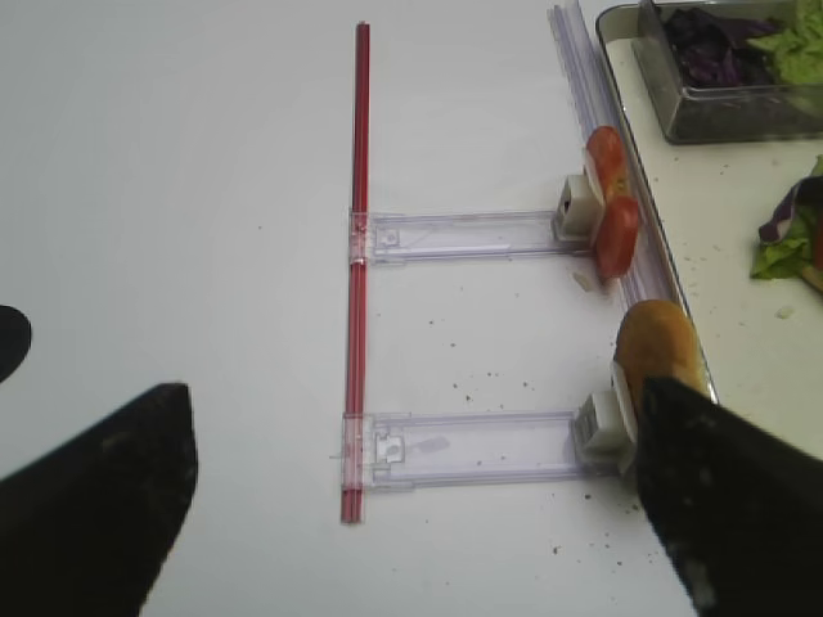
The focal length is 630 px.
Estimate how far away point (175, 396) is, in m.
0.11
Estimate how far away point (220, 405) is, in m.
0.35
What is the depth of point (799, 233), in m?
0.38
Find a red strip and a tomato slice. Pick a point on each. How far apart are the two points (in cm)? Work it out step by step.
Red strip: at (355, 372), depth ≈ 35.7 cm
Tomato slice: at (615, 241), depth ≈ 34.5 cm
Gap across the image ≈ 16.1 cm
Depth gap = 35.7 - 34.5 = 1.2 cm
Total distance = √(gap across the image² + depth gap²) = √(16.1² + 1.2²) = 16.1 cm
